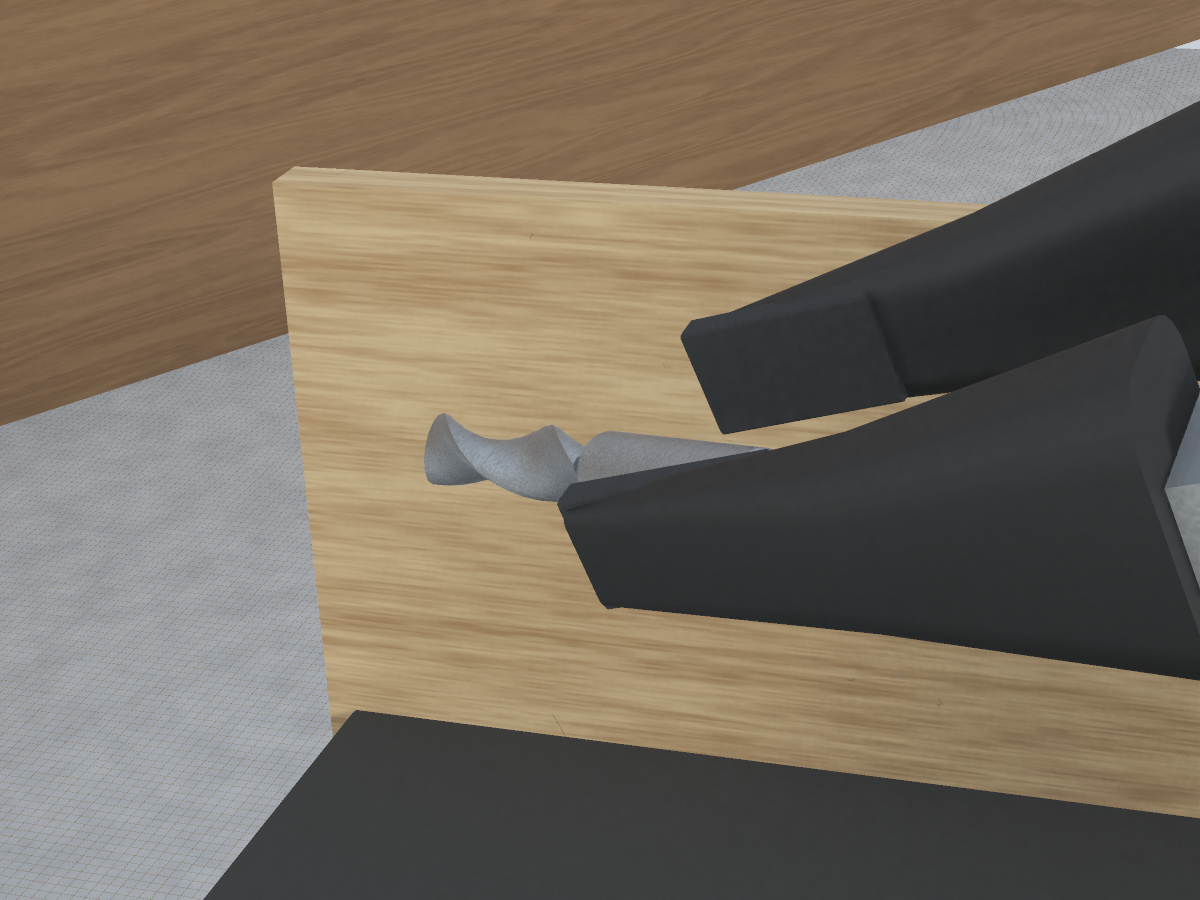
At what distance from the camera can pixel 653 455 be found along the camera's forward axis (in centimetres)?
36.8

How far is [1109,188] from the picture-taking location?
0.360 m

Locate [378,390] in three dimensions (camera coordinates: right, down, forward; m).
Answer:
(-0.086, -0.023, 0.928)

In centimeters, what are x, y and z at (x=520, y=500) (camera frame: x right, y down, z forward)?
(-3.1, 2.0, 92.9)

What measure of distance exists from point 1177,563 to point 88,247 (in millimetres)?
3050

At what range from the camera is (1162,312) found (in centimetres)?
36.4

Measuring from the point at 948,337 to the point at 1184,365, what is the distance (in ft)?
0.249

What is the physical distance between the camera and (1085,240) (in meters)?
0.362

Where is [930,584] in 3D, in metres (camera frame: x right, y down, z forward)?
(0.044, 0.018, 0.316)

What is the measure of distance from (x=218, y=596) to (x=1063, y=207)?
243.5 centimetres

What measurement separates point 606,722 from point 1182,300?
0.618m

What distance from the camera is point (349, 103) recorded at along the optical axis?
344.1cm

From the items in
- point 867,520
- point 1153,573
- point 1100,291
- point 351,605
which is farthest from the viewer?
point 351,605

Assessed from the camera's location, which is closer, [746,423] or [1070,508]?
[1070,508]

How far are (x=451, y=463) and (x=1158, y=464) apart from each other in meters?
0.157

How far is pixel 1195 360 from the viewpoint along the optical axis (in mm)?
366

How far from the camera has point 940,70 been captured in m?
4.240

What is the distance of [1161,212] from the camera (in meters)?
0.355

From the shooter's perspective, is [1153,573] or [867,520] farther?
[867,520]

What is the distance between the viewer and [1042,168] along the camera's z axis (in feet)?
13.173

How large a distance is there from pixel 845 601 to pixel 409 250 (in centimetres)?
59.0

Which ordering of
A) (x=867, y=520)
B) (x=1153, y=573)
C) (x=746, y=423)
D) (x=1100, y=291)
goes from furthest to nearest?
(x=746, y=423), (x=1100, y=291), (x=867, y=520), (x=1153, y=573)

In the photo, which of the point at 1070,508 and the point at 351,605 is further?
the point at 351,605
